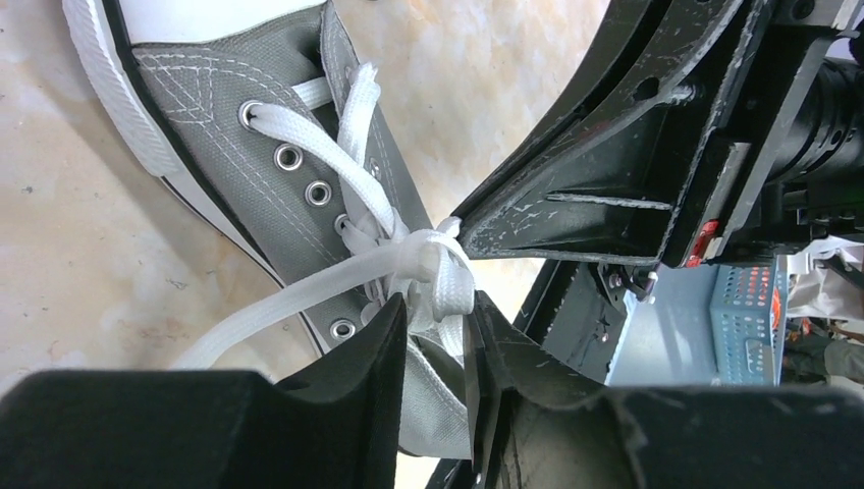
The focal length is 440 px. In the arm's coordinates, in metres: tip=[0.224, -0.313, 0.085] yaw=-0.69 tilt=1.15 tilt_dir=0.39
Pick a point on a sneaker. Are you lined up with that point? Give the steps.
Sneaker: pixel (235, 87)
Spot straight below the gripper: (323, 294)
Offset right in the picture ≈ -0.060 m
Offset up in the picture ≈ 0.063 m
Picture right, in the arm's axes = (cos(yaw), sin(yaw)) = (cos(-0.69), sin(-0.69)) = (0.771, -0.637)
Picture up, in the arm's axes = (-sin(yaw), cos(yaw)) = (0.637, 0.771)
Move = offset right × picture right + offset up × picture up = -0.060 × (0.771, -0.637) + 0.063 × (0.637, 0.771) = (-0.006, 0.087) m
Target = tip + move = (0.224, -0.313) + (-0.006, 0.087) = (0.218, -0.226) m
Distance to move = √((-0.006)² + 0.087²) = 0.087 m
Lined up (within 0.02 m)? 0.087 ≥ 0.02, so no
